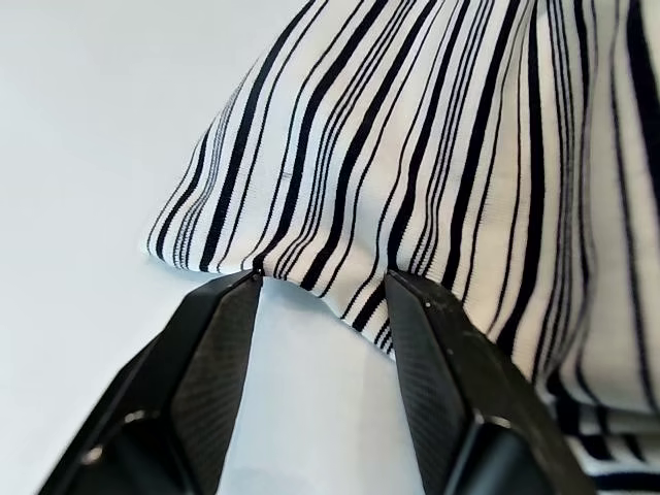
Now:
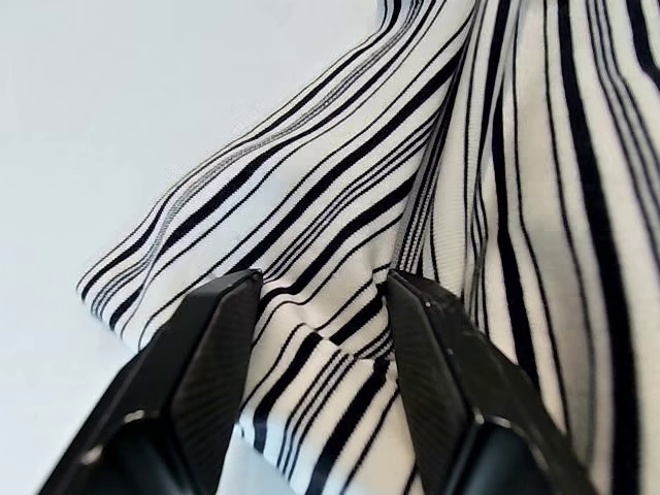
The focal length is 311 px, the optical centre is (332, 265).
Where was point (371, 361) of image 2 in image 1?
moved
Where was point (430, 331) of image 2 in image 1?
on the gripper
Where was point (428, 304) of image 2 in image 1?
on the gripper
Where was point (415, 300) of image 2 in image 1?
on the gripper
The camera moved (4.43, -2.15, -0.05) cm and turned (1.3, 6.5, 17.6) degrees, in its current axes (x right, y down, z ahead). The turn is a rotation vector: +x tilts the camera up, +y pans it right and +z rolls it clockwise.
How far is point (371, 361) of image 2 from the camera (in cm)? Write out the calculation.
Match in image 1: it moved, so can't triangulate
Depth ≈ 8.9 cm
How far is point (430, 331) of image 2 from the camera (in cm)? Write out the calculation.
Match in image 1: it moves with the camera, so can't triangulate
Depth ≈ 6.4 cm
